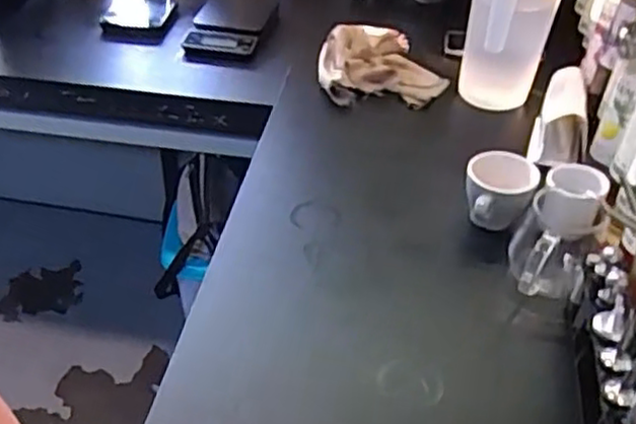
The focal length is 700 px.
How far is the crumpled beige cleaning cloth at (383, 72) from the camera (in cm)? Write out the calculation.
Endpoints: (316, 75), (448, 79)
Real span ≈ 21.8 cm
Apparent span = √((448 - 316)² + (79 - 75)²) = 132 px
Depth = focal length · real span / apparent span = 700 · 21.8 / 132 = 115.6 cm
